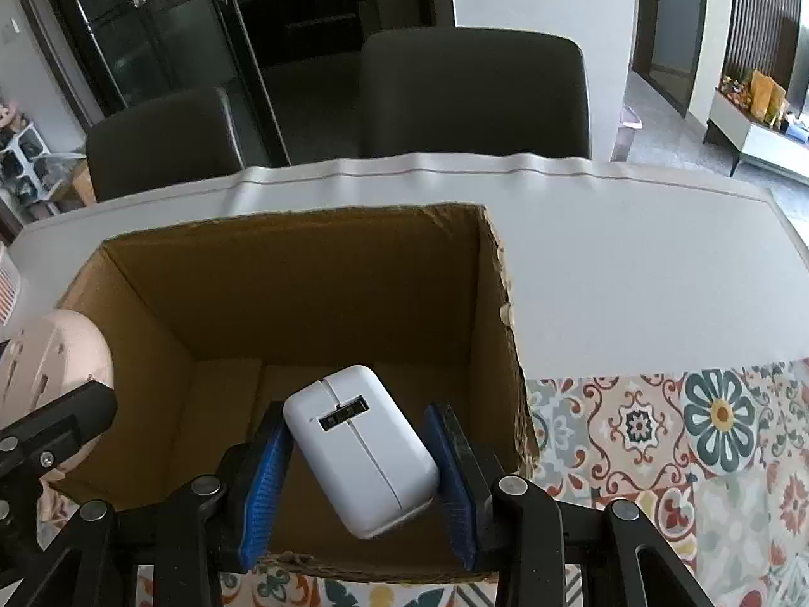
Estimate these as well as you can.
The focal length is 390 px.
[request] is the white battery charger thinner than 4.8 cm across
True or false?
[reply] true
